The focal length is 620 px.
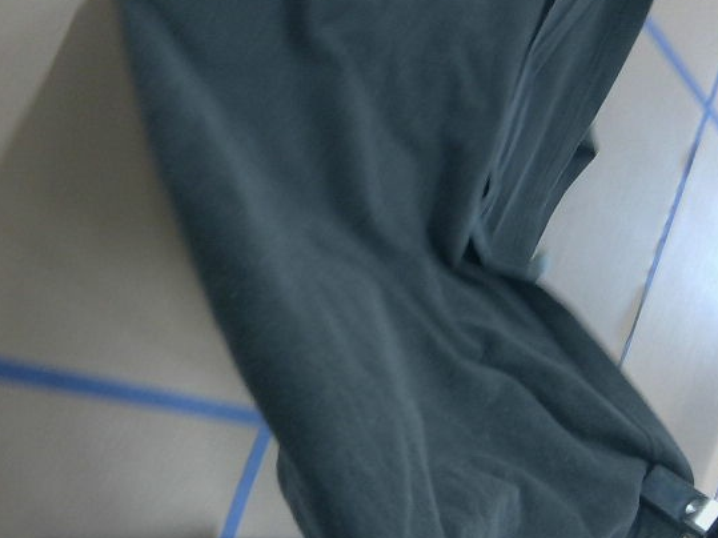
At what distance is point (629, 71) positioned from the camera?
544 millimetres

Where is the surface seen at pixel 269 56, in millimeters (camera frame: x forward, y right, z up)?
(316, -46, 108)

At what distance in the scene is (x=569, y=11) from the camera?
0.449 metres

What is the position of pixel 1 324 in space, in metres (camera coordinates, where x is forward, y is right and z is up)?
(0.265, -0.157, -0.024)

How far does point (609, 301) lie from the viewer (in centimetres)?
59.3

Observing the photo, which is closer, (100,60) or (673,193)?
(100,60)

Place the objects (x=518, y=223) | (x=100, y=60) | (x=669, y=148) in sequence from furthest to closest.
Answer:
1. (x=669, y=148)
2. (x=518, y=223)
3. (x=100, y=60)

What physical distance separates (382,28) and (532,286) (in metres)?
0.215

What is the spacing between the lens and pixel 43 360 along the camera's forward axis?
279 mm

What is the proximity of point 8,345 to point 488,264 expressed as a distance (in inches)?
11.95

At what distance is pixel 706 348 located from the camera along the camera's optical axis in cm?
75.5

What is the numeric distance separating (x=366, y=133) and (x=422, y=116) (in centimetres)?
4.8

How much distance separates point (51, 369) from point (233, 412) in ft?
0.341

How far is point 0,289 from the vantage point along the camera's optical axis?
0.263m

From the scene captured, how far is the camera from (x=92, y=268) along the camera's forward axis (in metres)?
0.286

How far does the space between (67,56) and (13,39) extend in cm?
2.1

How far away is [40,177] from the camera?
266 millimetres

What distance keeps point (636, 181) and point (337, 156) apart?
1.186 feet

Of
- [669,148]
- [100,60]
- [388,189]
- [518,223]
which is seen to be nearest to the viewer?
[100,60]

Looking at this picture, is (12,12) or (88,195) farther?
(88,195)

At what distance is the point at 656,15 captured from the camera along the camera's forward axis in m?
0.555

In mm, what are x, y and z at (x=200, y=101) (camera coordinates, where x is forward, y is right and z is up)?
(293, -75, 79)

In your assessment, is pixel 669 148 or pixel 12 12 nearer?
pixel 12 12
